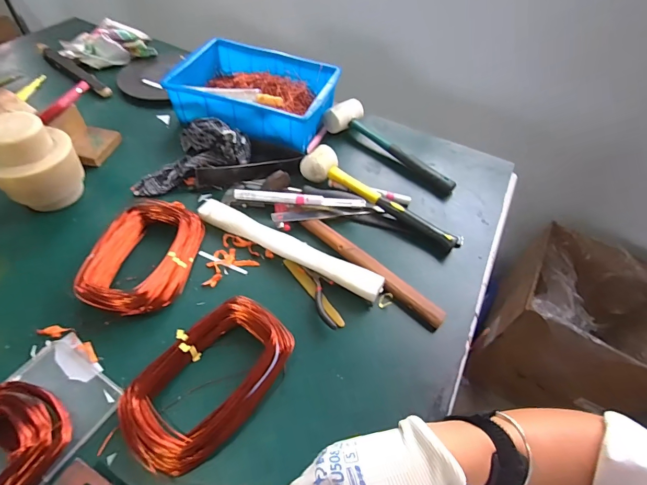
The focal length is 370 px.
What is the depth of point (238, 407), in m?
0.393
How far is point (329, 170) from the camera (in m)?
0.573
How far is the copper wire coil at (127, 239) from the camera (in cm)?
51.8
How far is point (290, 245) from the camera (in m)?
0.524
